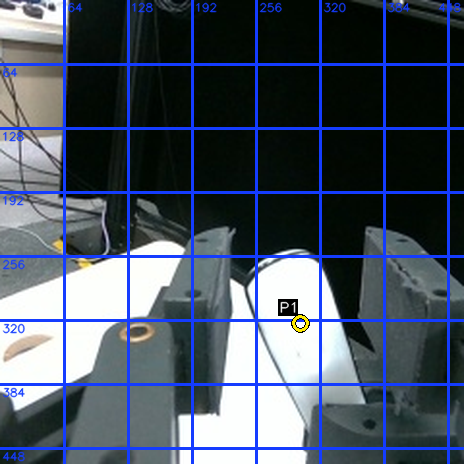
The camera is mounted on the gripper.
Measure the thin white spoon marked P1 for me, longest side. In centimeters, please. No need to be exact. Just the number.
3
